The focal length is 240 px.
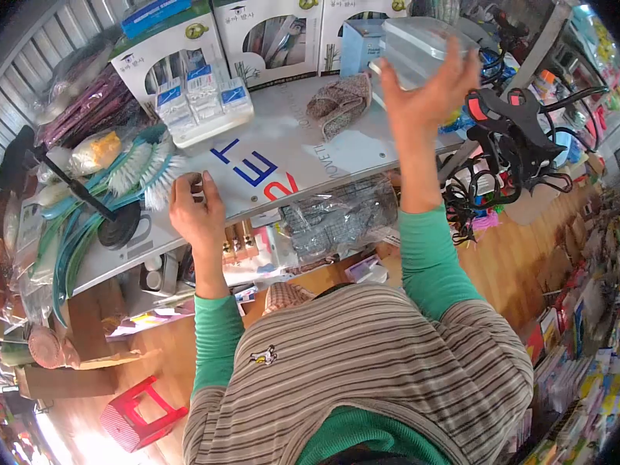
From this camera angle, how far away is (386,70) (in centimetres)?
21.4

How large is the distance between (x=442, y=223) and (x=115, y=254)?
1.789ft

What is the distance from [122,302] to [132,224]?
55.1 cm

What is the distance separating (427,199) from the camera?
0.289m

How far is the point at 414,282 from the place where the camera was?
0.325 m

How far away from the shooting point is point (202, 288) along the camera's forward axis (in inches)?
13.02

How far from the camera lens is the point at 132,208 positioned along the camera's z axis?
0.340 m

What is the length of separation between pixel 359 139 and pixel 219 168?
0.837ft

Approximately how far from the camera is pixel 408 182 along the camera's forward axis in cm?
28.1

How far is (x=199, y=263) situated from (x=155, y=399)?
151.5cm

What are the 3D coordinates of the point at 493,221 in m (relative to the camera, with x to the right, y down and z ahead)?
(1.009, -0.063, 1.025)

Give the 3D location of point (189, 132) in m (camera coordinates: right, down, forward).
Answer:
(-0.207, -0.174, 0.348)

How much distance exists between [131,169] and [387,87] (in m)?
0.412

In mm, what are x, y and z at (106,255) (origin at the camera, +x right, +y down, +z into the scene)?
(-383, 41, 325)

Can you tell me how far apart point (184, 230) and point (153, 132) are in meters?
0.236

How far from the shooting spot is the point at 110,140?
289 millimetres

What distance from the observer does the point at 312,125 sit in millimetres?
417

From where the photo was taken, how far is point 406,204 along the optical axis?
0.993ft
